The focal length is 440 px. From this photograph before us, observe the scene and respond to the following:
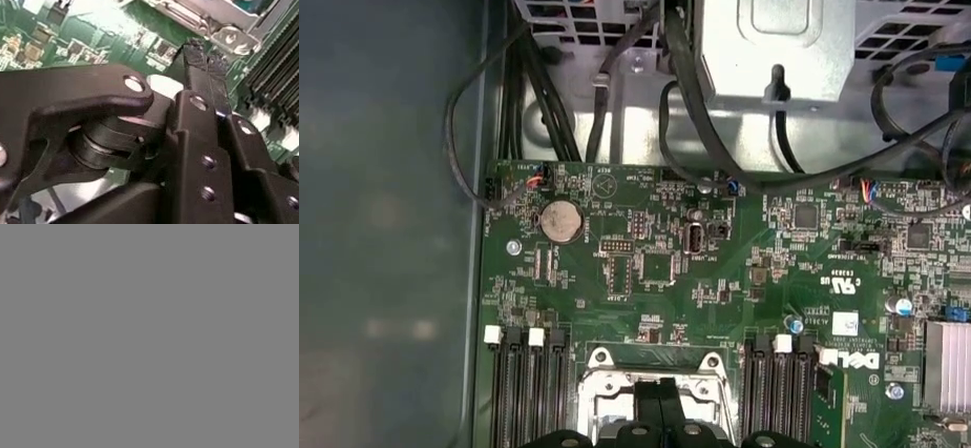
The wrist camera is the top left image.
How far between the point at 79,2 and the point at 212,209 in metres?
0.139

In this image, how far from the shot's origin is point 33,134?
0.089m

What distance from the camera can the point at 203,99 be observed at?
12.7 cm

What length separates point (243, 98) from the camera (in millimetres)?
204

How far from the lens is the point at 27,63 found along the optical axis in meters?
0.211

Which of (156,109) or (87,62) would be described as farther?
(87,62)

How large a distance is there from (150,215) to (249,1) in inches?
5.20

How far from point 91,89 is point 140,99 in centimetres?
1.4

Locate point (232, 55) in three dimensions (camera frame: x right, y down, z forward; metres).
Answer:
(0.039, -0.027, 0.204)

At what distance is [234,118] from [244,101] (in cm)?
7.7

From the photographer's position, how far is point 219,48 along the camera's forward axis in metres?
0.202

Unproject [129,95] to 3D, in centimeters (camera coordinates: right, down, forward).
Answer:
(-0.5, -0.4, 10.9)

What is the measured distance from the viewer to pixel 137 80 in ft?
0.383

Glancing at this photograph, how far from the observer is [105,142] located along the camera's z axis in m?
0.109

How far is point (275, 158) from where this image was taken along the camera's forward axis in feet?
0.781

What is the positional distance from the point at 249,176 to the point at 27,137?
5.2cm

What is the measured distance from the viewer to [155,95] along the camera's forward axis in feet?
0.417

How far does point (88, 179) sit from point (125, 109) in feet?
0.066

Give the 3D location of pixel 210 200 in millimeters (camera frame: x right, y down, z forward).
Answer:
(12, 17, 84)

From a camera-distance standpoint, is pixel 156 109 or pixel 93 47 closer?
pixel 156 109
